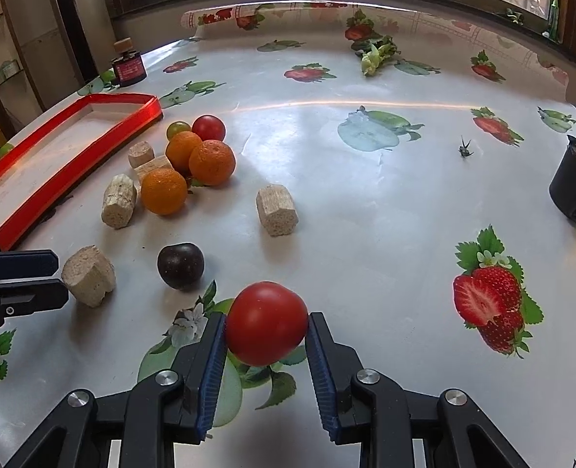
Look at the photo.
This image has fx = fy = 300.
Prompt: What's nearer the camera in this picture, the dark plum seen at (x=181, y=265) or the round table seen at (x=379, y=210)?
Response: From the camera's viewpoint, the closer of the dark plum seen at (x=181, y=265) and the round table seen at (x=379, y=210) is the dark plum.

Prompt: Give me the range from the camera to the red tomato seen at (x=266, y=322).
Response: The distance between the lens and the red tomato seen at (x=266, y=322) is 0.101 metres.

Prompt: How far away does the small dark bottle seen at (x=130, y=66) sit from the point where this was shot?
Response: Relative to the camera, the small dark bottle seen at (x=130, y=66) sits at a depth of 0.433 metres.

Prompt: nearer the camera? point (x=239, y=58) or point (x=259, y=270)
Response: Of point (x=239, y=58) and point (x=259, y=270), nearest the camera position is point (x=259, y=270).

